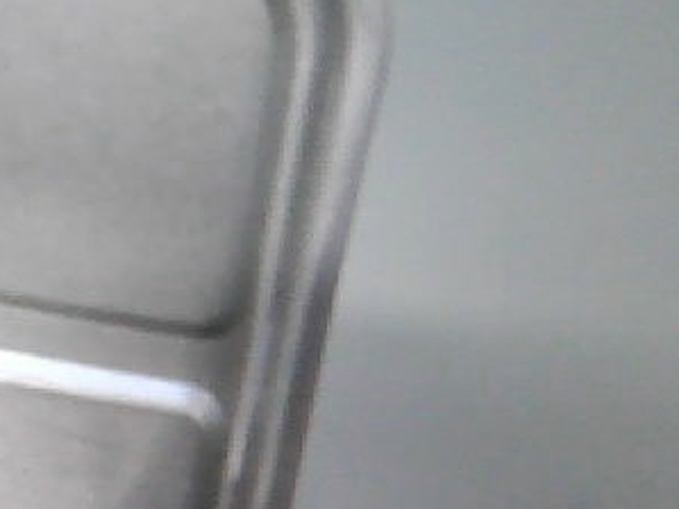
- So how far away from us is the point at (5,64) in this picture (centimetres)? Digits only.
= 10.1
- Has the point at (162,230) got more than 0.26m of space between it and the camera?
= No
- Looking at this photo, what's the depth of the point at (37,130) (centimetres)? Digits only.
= 10.3
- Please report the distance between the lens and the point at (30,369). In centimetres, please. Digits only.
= 11.1
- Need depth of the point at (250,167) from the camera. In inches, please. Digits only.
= 4.1
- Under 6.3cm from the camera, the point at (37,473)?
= No
